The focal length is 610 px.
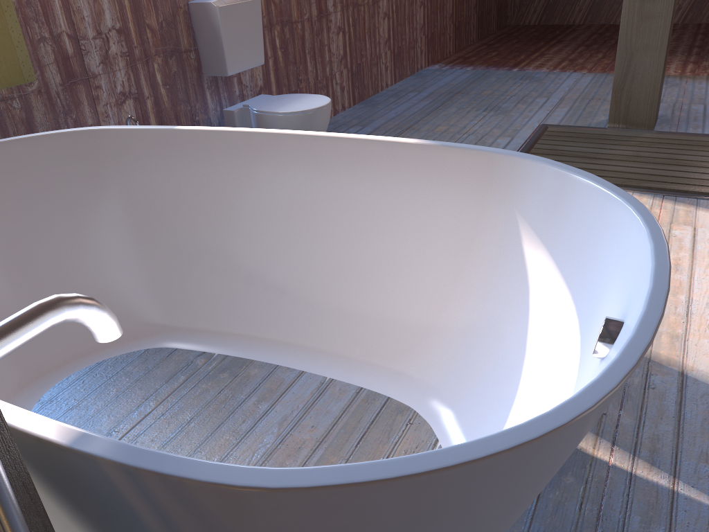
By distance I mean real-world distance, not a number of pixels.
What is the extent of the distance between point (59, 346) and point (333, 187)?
3.35ft

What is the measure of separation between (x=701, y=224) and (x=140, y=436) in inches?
89.1

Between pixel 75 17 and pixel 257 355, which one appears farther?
pixel 75 17

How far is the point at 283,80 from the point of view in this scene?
150 inches

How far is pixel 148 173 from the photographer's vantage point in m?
1.95

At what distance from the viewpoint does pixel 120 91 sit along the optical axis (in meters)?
2.76

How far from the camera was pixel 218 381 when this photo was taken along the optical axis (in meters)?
1.83

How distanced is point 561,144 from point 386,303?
2207 millimetres

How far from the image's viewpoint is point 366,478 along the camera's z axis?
62 cm

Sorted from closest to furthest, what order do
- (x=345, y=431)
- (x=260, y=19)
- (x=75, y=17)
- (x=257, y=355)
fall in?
(x=345, y=431)
(x=257, y=355)
(x=75, y=17)
(x=260, y=19)

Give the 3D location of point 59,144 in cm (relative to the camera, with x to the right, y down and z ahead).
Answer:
(-94, -39, 195)

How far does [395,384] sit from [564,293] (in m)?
0.60

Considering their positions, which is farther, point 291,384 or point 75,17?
point 75,17

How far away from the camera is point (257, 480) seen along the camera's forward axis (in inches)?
24.7

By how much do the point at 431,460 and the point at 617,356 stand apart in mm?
293

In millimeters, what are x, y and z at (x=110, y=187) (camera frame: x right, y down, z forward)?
(-792, -255, 1993)

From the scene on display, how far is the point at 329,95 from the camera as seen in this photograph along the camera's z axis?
4.32m

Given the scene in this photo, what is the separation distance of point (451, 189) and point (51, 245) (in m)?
1.29

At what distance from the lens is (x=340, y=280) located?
1802mm

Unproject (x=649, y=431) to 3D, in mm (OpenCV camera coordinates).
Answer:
(734, 411, 1530)

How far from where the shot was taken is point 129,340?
2019 mm

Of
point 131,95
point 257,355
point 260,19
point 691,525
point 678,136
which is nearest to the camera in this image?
point 691,525

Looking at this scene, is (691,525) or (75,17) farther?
(75,17)
